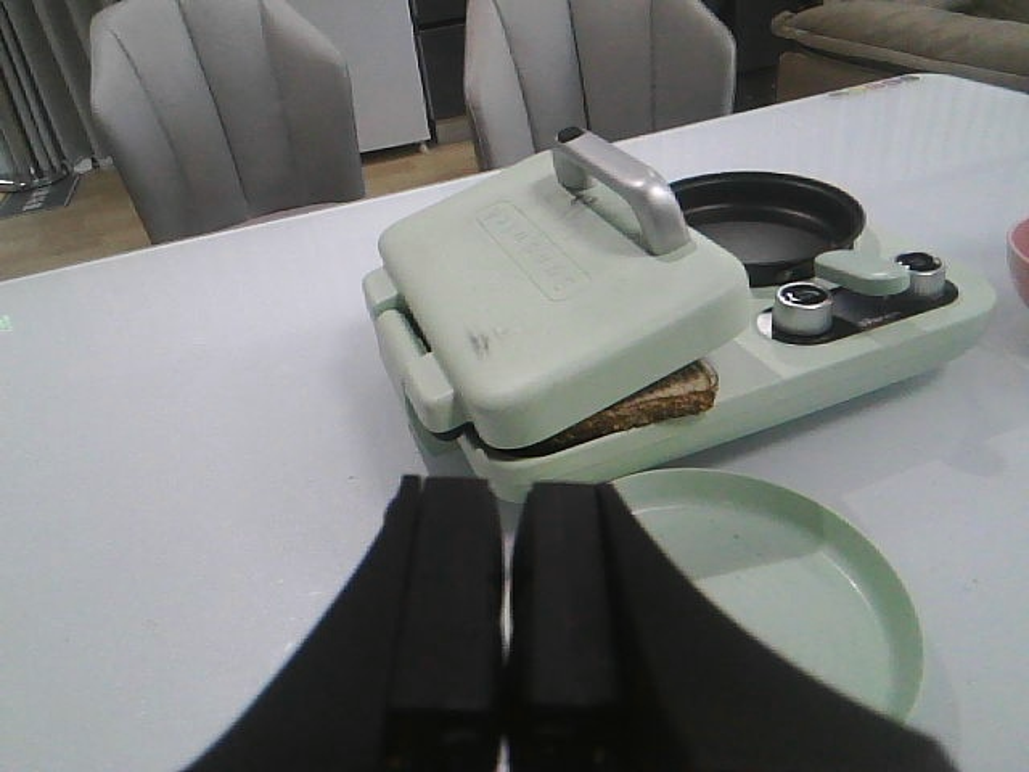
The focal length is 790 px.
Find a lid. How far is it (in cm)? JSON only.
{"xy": [537, 296], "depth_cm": 44.2}
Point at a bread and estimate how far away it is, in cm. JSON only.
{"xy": [684, 393], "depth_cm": 41.3}
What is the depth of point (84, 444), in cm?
55.9
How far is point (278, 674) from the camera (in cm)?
7.2
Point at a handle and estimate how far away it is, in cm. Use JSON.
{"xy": [584, 153], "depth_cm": 47.9}
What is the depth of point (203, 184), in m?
1.634
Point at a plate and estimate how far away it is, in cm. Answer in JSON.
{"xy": [777, 558], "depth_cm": 40.1}
